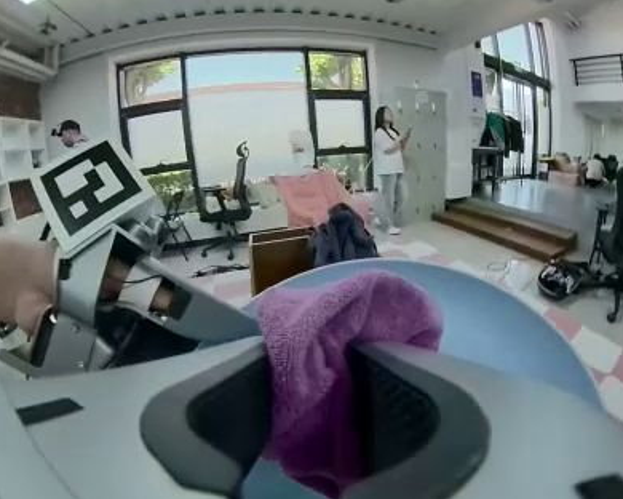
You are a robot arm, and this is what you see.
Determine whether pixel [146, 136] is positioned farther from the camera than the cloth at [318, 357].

yes

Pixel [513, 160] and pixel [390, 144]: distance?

3.00 m

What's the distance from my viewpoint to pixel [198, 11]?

1.91 m

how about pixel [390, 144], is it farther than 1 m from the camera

yes

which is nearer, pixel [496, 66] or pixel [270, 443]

pixel [270, 443]

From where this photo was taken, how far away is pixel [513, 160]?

3.45 m

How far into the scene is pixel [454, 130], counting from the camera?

2.87 m

